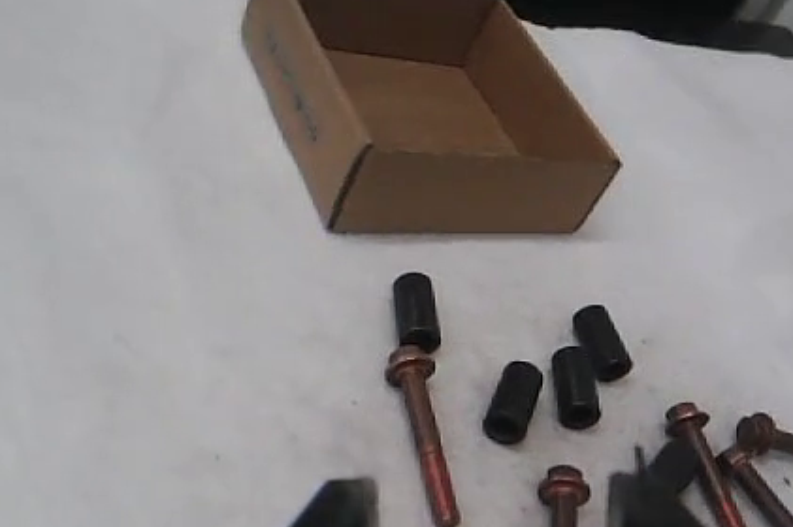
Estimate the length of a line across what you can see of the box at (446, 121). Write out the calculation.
Real size: about 18.2 cm
Edges: (258, 80), (619, 159)
Size in the image = sqrt((619 - 258)^2 + (159 - 80)^2) = 370 px
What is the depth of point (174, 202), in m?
0.391
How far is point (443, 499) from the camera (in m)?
0.327
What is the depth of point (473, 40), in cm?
55.7
